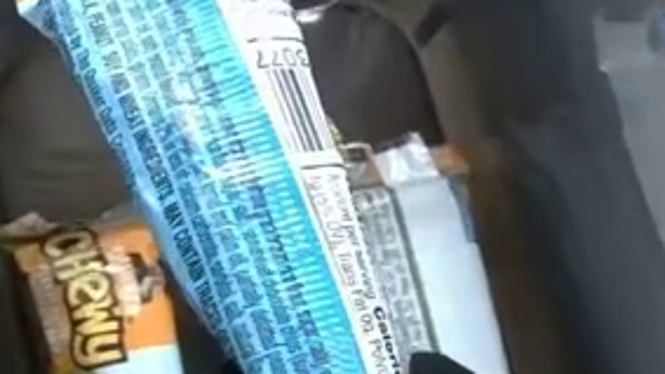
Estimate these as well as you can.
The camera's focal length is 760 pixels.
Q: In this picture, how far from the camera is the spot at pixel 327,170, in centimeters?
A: roughly 9.1 centimeters
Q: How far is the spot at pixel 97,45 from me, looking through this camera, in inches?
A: roughly 3.5 inches
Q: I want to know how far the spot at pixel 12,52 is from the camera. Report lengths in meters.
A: roughly 0.196 meters
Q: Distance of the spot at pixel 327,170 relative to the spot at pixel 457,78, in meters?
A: roughly 0.140 meters
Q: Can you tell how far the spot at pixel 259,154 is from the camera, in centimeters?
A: roughly 8.9 centimeters
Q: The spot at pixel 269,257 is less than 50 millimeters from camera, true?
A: no
